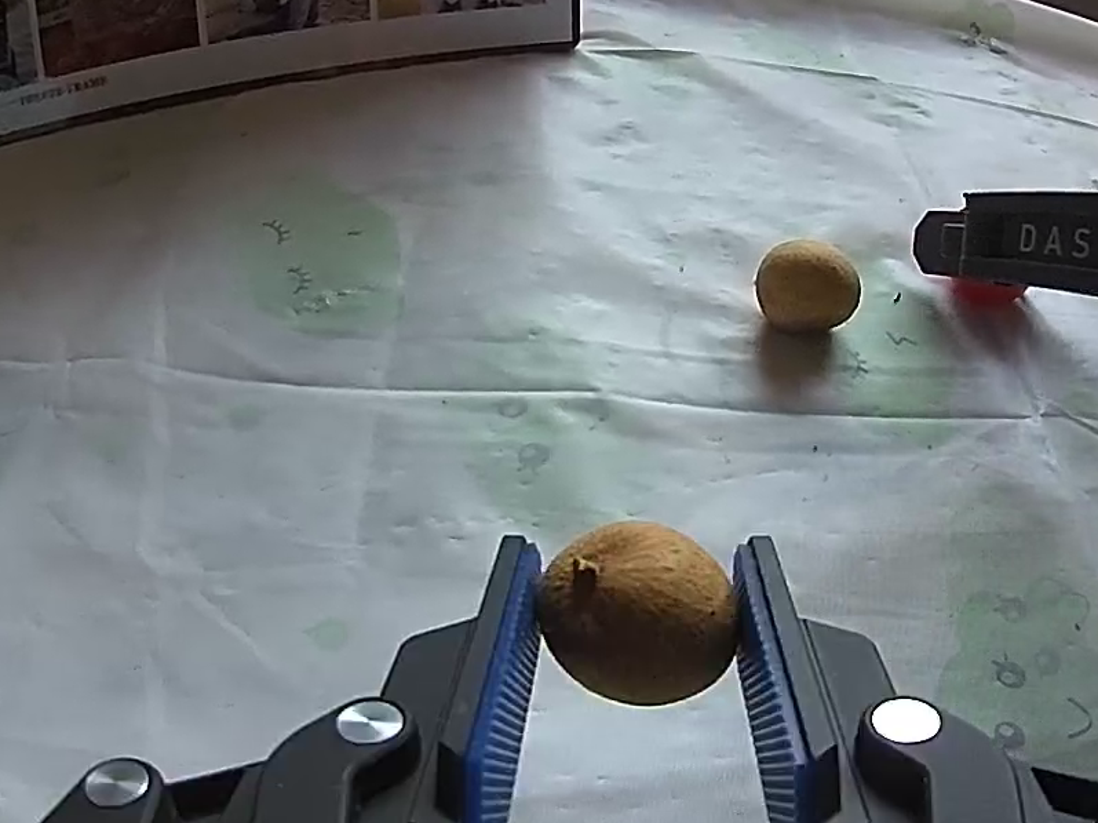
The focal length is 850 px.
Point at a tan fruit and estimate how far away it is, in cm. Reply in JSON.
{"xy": [635, 608], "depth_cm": 10.7}
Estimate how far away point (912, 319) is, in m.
0.234
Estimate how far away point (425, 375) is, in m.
0.194
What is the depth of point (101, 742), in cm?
11.9
